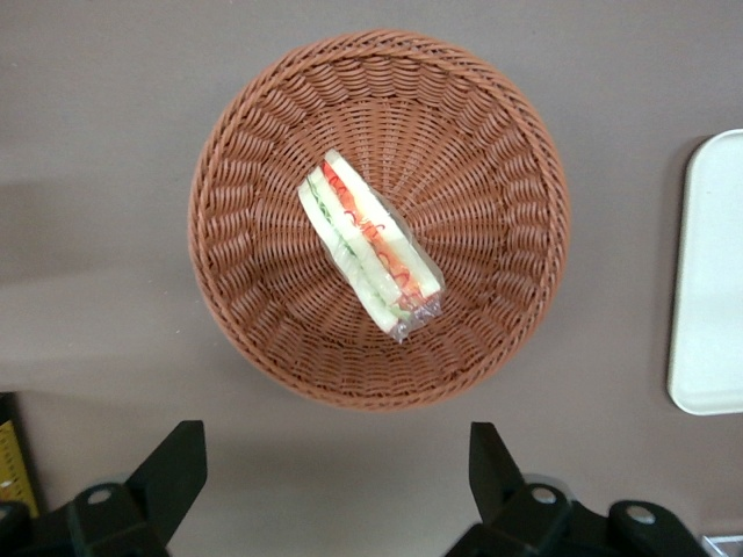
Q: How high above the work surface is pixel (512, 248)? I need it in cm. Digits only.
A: 2.2
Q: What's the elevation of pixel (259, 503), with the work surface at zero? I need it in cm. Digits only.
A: 0.0
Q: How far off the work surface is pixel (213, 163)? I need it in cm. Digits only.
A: 6.0
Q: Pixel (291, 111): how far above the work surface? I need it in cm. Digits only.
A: 2.8
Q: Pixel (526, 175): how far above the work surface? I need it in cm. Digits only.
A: 4.2
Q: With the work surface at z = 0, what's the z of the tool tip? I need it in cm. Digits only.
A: 25.6
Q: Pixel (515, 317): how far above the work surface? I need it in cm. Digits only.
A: 5.1
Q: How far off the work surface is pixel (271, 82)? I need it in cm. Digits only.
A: 6.0
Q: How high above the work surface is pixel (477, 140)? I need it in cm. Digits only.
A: 1.6
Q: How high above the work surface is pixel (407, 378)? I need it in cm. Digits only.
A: 3.9
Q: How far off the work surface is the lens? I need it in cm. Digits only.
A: 40.2
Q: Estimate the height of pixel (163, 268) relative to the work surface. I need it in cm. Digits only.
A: 0.0
